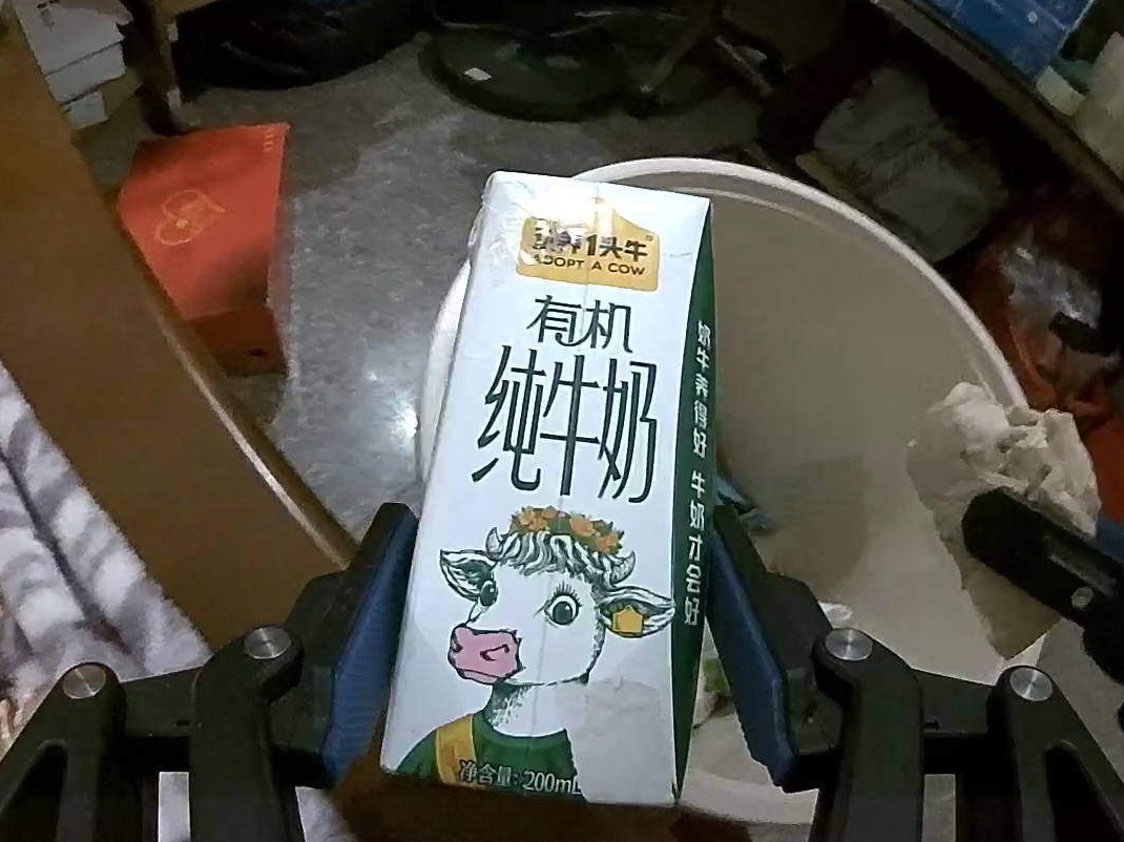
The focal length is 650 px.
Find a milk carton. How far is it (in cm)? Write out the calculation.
Pixel: (571, 480)
Edge pixels: (424, 471), (708, 508)
Size in the image = sqrt((708 - 424)**2 + (508 - 471)**2) = 286 px
Actual size ~ 4.7 cm
Distance from the camera = focal length * actual size / size in the image = 650 * 4.7 / 286 = 10.7 cm
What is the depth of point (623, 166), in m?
0.257
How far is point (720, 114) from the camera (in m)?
1.143
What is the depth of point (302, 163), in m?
0.862
